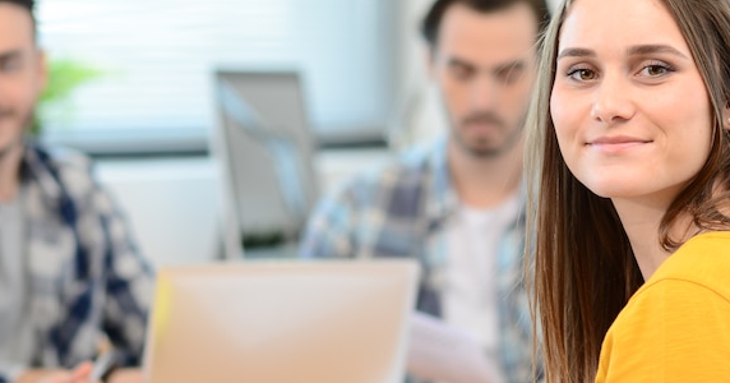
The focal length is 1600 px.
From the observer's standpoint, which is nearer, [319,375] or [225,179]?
[319,375]

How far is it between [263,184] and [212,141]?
333mm

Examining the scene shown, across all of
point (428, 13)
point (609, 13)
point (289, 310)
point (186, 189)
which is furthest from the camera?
point (186, 189)

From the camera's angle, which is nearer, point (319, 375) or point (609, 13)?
point (609, 13)

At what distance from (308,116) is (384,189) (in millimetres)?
1077

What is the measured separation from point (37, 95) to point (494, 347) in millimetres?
1027

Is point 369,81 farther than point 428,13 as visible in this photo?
Yes

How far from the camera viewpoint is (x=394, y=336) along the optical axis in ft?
7.90

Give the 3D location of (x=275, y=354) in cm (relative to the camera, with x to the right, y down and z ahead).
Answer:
(-13, 24, 234)

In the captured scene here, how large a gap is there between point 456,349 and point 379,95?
267 centimetres

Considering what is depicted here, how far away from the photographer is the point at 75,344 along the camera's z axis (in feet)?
10.2

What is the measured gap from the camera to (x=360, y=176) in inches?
131

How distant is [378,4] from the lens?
5.19 metres

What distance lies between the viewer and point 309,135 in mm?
4319

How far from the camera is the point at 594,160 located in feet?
4.83

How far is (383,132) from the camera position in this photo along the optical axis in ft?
17.1

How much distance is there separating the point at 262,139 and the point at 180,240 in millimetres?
370

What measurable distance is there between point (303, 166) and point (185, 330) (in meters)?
1.99

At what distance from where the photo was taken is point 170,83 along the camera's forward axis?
15.1 feet

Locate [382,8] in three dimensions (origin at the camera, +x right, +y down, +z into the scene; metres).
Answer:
(0.06, -0.60, 5.20)

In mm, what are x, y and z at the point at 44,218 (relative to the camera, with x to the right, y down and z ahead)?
(-624, 54, 3084)

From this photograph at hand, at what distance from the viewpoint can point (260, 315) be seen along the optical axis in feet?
7.63

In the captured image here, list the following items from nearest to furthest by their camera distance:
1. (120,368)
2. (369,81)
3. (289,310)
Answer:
1. (289,310)
2. (120,368)
3. (369,81)
